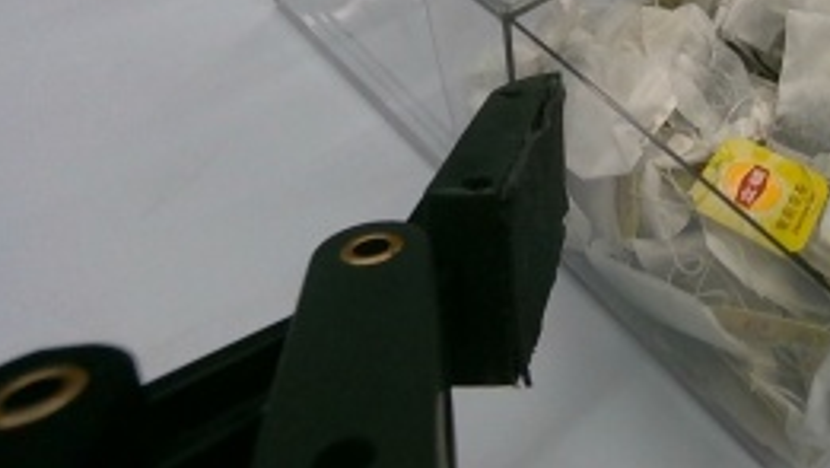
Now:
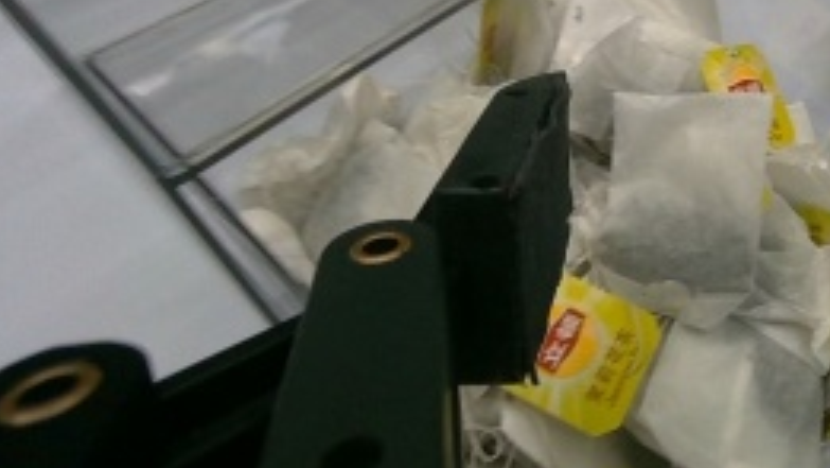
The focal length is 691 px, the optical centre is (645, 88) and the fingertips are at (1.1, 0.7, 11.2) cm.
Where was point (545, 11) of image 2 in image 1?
out of view
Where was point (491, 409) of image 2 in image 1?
[691, 239]
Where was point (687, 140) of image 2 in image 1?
out of view
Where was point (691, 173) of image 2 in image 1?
out of view
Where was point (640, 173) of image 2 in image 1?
[806, 74]
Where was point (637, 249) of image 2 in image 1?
[806, 128]
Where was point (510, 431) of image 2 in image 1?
[713, 248]
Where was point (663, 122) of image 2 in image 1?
[825, 35]
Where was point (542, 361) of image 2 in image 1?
[738, 200]
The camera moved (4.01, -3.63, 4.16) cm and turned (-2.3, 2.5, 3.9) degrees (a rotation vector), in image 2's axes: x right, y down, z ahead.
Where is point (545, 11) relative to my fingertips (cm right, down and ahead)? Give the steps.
Match in image 1: out of view, so can't triangulate
Estimated depth ≈ 19.1 cm
Right of the camera = (x - centre x) * depth / focal length = (545 - 645) * 19.1 / 691 = -2.8 cm
Down from the camera = (y - centre y) * depth / focal length = (11 - 88) * 19.1 / 691 = -2.1 cm
Offset = (right, down, depth) - fingertips = (-2.8, -2.1, 19.1) - (1.1, 0.7, 11.2) = (-3.9, -2.8, 7.9) cm
Would closing now pinch that exact spot? no
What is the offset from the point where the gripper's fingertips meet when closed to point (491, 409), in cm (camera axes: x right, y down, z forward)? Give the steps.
Match in image 1: (691, 239)
Lens distortion: small
Without the rotation = (691, 239) rotated by (2.3, -2.5, -3.9) degrees = (670, 207)
Disparity in y = 207 - 409 = -202 px
Pixels from centre = 207 - 88 = 119 px
Depth = (focal length * move down - pixels from centre * move ahead) / disparity = (691 * (-3.63) - 119 * 4.16) / (-202) = (-2508.33 - 495.04) / (-202) = -3003.37 / (-202) = 14.9 cm
Right of the camera = (x - centre x) * depth / focal length = (491 - 645) * 14.9 / 691 = -3.3 cm
Down from the camera = (y - centre y) * depth / focal length = (409 - 88) * 14.9 / 691 = 6.9 cm
Offset = (right, down, depth) - fingertips = (-3.3, 6.9, 14.9) - (1.1, 0.7, 11.2) = (-4.4, 6.2, 3.7) cm
Would closing now pinch that exact spot? no
